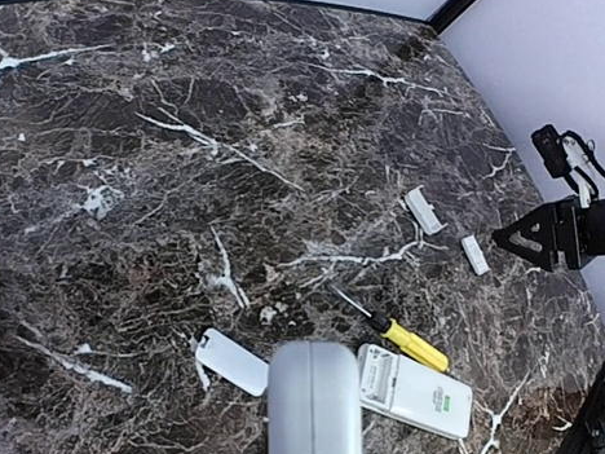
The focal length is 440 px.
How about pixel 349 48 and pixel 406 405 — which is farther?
pixel 349 48

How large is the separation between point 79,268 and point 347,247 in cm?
24.1

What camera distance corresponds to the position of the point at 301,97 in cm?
48.4

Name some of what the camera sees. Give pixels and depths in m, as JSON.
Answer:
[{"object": "remote", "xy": [428, 397], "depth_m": 0.367}]

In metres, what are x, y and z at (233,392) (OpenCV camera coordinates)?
(-0.050, 0.119, 0.303)

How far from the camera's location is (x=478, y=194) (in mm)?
596

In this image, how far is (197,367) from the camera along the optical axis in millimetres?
298

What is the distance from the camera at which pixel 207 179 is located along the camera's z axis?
0.372 metres

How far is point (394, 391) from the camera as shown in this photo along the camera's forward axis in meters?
0.354

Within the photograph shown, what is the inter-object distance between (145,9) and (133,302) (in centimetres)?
32.0

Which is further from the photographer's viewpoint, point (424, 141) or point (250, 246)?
point (424, 141)

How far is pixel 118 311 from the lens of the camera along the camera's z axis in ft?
0.936

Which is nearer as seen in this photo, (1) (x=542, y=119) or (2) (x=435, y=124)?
(2) (x=435, y=124)

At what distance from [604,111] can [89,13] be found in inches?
31.86

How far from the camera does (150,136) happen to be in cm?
36.0

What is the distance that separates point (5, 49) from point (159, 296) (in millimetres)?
268

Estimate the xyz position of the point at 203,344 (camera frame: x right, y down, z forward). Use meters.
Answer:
(-0.070, 0.082, 0.299)

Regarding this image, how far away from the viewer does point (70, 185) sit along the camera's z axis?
1.000ft
